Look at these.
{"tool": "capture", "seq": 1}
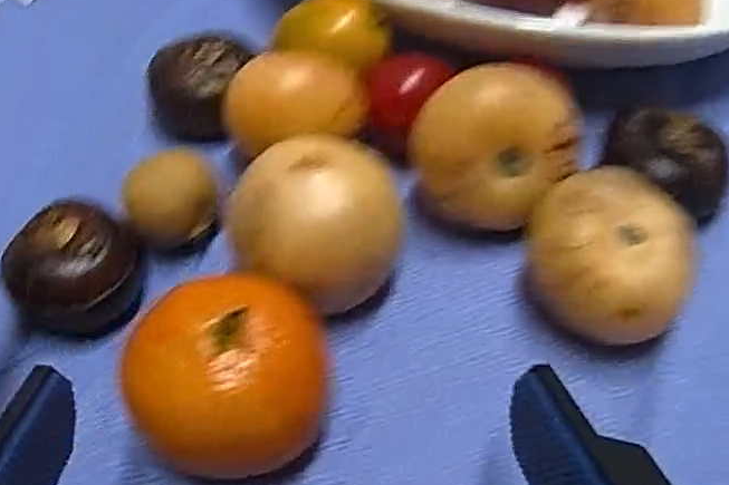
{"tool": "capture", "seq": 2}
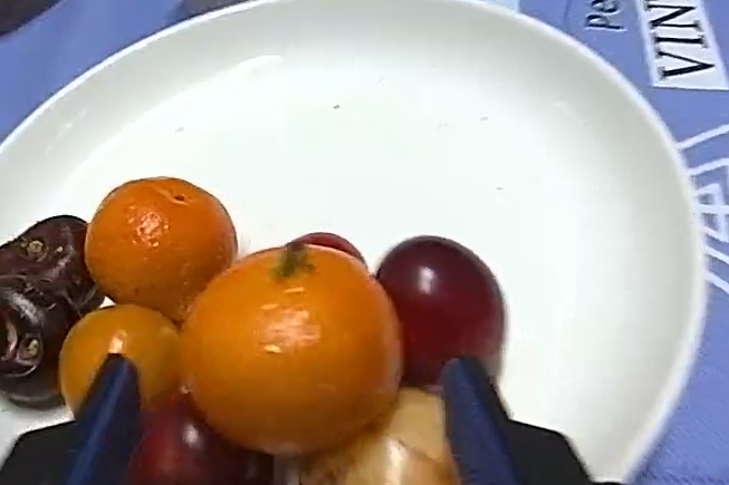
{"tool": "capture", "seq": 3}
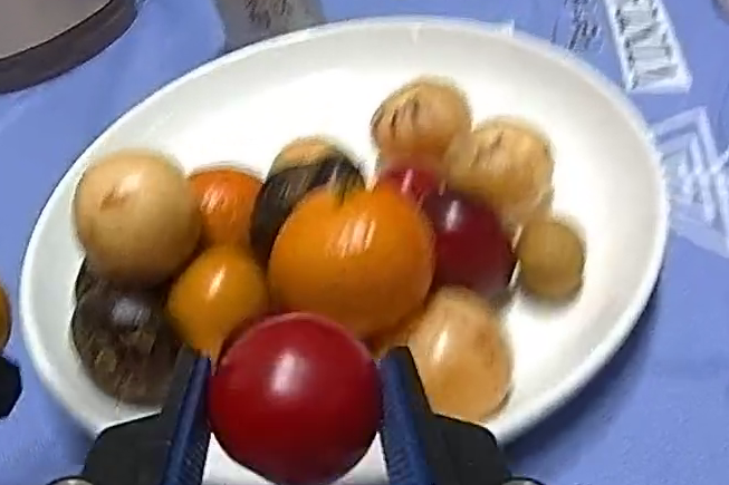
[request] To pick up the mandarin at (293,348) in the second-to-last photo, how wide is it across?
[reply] 0.045 meters
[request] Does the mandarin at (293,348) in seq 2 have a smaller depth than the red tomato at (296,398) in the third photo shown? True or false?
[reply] false
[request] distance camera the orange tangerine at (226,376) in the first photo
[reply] 0.129 meters
